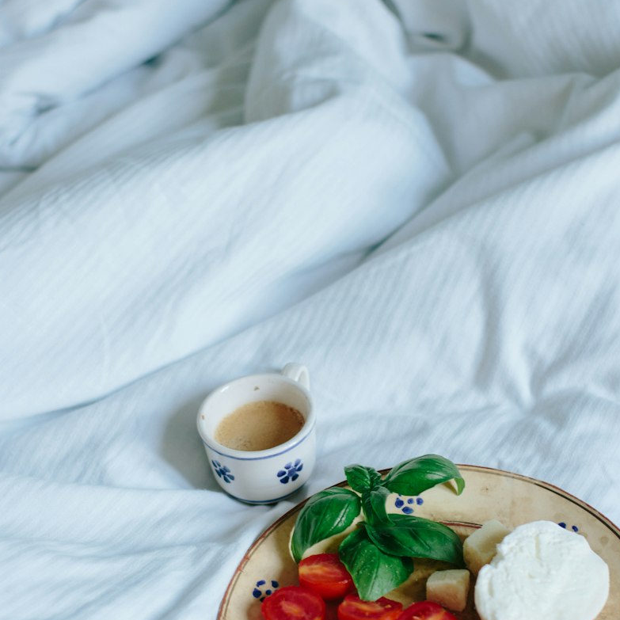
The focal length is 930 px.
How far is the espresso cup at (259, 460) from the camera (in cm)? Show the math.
Edge pixels: (255, 374), (255, 504)
Physical size ≈ 12.6 cm
Apparent size = 504 - 374 = 130 px
Depth = focal length * physical size / apparent size = 930 * 12.6 / 130 = 90.1 cm
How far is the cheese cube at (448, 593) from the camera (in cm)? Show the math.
Edge pixels: (425, 590), (469, 590)
Physical size ≈ 3.7 cm
Apparent size = 469 - 425 = 44 px
Depth = focal length * physical size / apparent size = 930 * 3.7 / 44 = 78.2 cm
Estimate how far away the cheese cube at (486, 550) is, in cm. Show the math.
Edge pixels: (465, 565), (505, 526)
Physical size ≈ 4.7 cm
Apparent size = sqrt((505 - 465)^2 + (565 - 526)^2) = 56 px
Depth = focal length * physical size / apparent size = 930 * 4.7 / 56 = 78.1 cm
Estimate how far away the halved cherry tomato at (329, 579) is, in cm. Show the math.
Edge pixels: (298, 577), (351, 577)
Physical size ≈ 4.5 cm
Apparent size = 351 - 298 = 53 px
Depth = focal length * physical size / apparent size = 930 * 4.5 / 53 = 79.0 cm
